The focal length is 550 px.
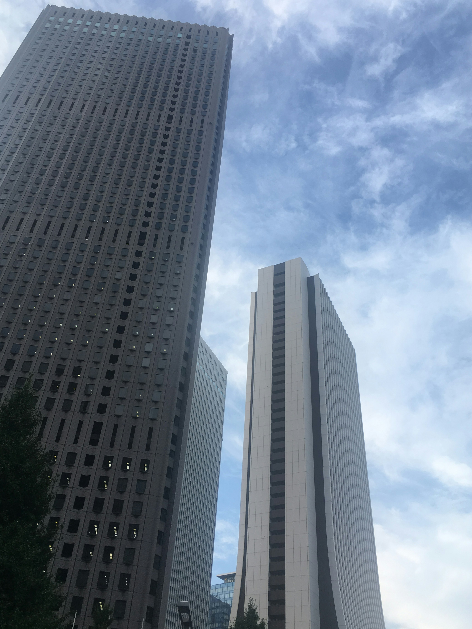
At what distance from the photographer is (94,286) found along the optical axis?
73614 mm

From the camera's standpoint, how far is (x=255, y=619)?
55.1 meters

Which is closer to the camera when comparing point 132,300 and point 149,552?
point 149,552

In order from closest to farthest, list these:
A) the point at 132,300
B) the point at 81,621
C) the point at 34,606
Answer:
1. the point at 34,606
2. the point at 81,621
3. the point at 132,300

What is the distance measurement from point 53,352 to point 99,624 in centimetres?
3306

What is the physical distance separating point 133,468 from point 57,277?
2910cm

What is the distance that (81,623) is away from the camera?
162ft

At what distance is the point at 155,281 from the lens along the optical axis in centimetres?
7481

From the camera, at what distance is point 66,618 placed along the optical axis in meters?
24.8

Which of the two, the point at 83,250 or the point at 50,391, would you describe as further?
the point at 83,250

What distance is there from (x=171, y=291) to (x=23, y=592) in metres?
54.4

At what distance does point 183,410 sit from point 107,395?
9.12 metres

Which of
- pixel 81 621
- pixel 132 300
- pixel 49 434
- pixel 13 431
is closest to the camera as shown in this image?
pixel 13 431

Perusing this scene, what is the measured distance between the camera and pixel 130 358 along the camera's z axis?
67.4 m

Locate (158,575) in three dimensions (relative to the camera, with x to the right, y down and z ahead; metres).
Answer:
(-7.82, 26.32, 54.98)

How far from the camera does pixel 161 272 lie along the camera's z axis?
248 feet

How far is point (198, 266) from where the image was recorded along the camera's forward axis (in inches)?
3121

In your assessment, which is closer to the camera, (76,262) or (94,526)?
(94,526)

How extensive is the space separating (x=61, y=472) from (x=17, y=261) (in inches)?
1218

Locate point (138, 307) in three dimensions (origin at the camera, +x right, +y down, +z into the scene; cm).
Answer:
(-1280, -87, 7215)

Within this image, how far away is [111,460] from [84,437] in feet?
13.4

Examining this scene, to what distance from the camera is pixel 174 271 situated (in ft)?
249

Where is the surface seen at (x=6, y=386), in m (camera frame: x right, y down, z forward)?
(-26.01, 8.19, 62.13)
